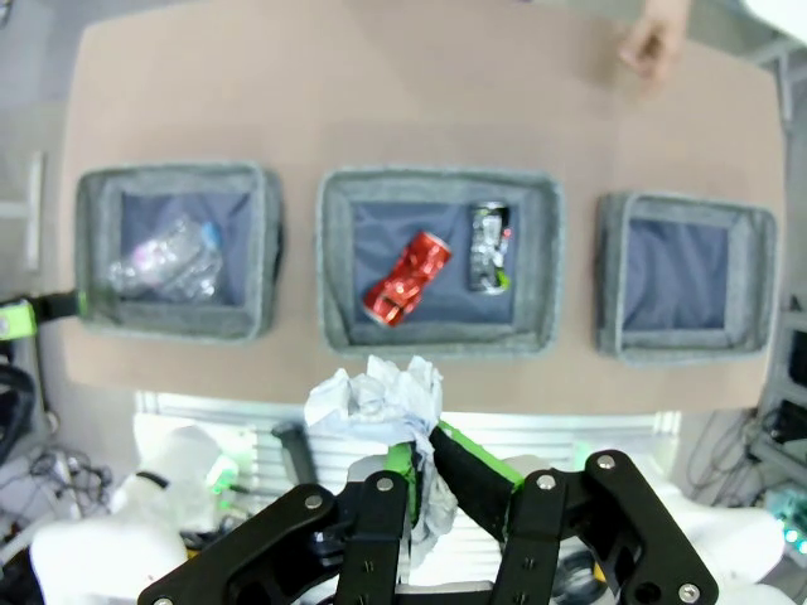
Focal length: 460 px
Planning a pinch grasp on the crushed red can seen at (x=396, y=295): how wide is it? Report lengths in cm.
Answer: 4.5 cm
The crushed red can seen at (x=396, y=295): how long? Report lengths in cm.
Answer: 12.6 cm
